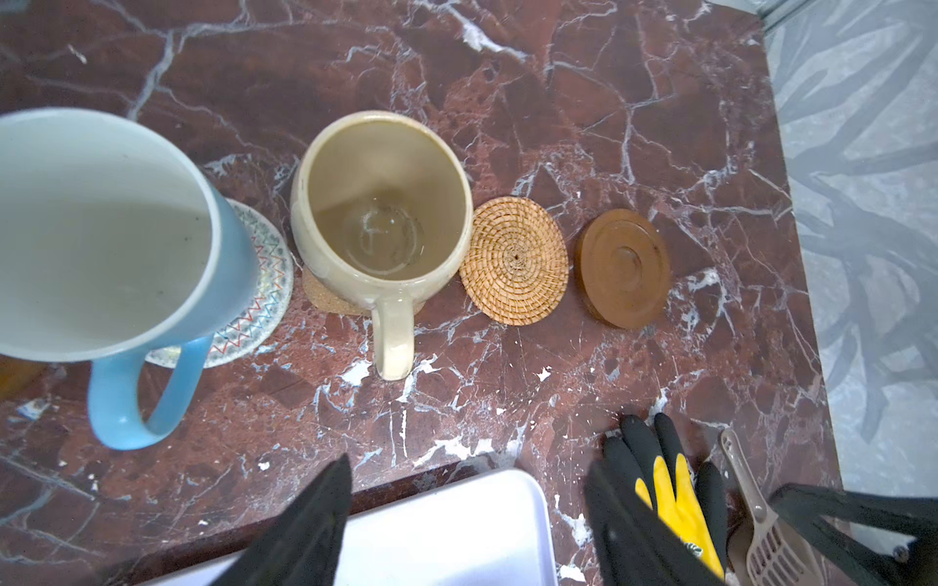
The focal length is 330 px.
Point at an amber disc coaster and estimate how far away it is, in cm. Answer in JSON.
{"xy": [625, 269], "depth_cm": 32.4}
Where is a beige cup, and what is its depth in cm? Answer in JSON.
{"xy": [380, 218], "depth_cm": 24.9}
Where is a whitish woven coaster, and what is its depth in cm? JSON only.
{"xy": [269, 284], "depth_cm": 22.4}
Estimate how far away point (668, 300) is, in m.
0.348
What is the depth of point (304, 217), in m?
0.154
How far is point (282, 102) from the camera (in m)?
0.244
